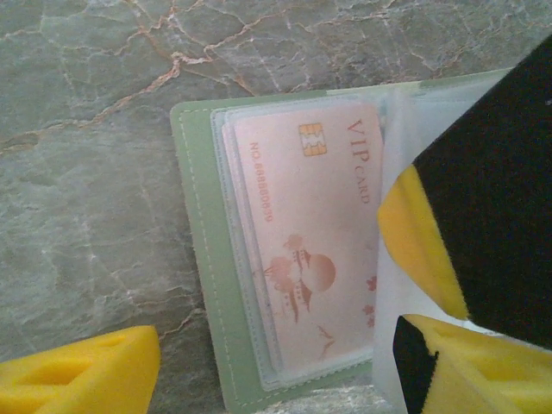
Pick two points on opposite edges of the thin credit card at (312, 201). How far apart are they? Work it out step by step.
Physical span ~ 9.2 cm
Edge pixels: (297, 109), (340, 363)
Apparent span = sqrt((340 - 297)**2 + (363 - 109)**2) = 258 px
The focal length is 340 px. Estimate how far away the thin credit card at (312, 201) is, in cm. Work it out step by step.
Distance = focal length * physical span / apparent span = 340 * 9.2 / 258 = 12.1 cm
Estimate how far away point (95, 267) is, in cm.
11.2
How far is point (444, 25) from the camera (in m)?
0.147
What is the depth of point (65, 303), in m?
0.109
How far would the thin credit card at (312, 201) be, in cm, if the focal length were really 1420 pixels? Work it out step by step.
Distance = focal length * physical span / apparent span = 1420 * 9.2 / 258 = 50.6 cm
